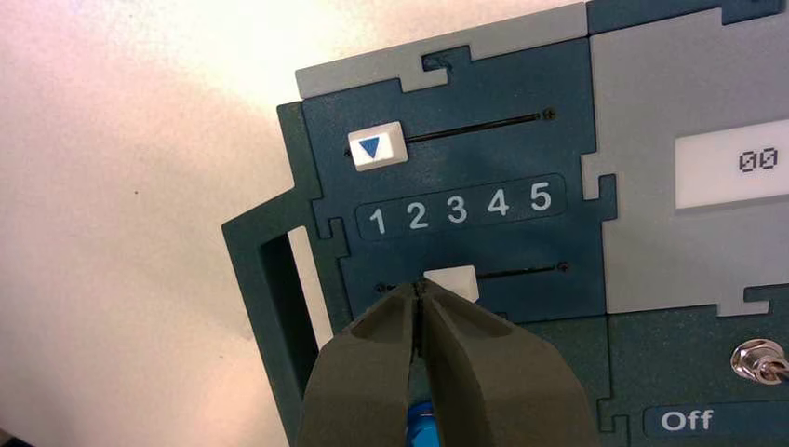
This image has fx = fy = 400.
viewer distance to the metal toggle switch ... 14.0 centimeters
